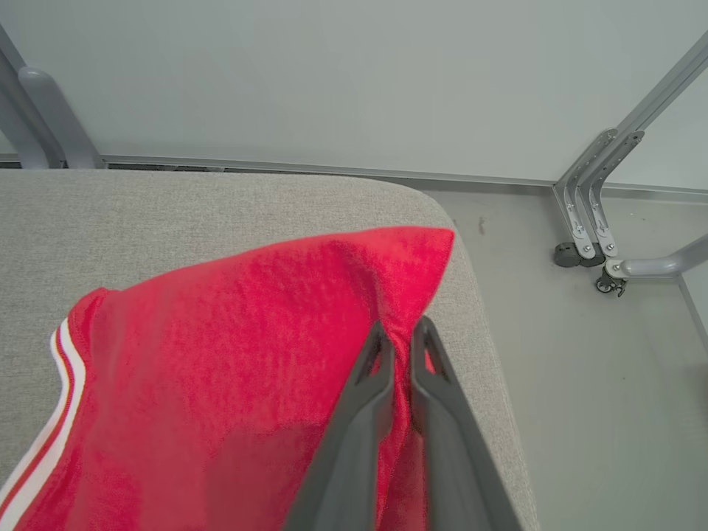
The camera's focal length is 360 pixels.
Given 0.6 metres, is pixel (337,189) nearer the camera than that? Yes.
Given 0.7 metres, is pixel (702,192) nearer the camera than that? No.
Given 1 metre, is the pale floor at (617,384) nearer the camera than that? Yes.
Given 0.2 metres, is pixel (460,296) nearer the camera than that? No.
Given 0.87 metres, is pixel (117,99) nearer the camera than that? Yes.
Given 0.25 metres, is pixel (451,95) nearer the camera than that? No.
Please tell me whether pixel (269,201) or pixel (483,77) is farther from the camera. Checking pixel (269,201) against pixel (483,77), the farther from the camera turns out to be pixel (483,77).
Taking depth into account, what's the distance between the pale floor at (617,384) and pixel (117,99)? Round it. The real-world distance between the pale floor at (617,384) and pixel (117,99) is approximately 1.01 metres.
